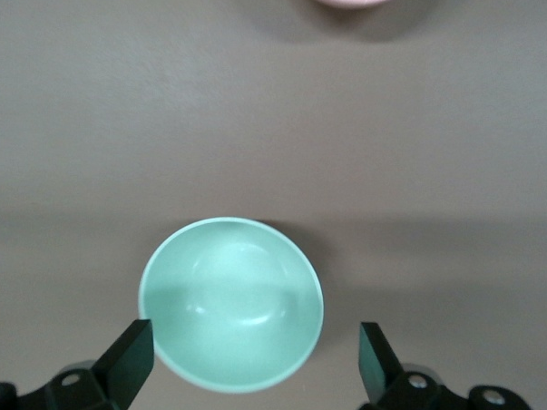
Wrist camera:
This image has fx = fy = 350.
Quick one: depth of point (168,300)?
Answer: 288mm
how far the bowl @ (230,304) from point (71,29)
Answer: 265mm
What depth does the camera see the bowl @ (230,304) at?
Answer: 309mm
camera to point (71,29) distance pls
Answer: 288mm
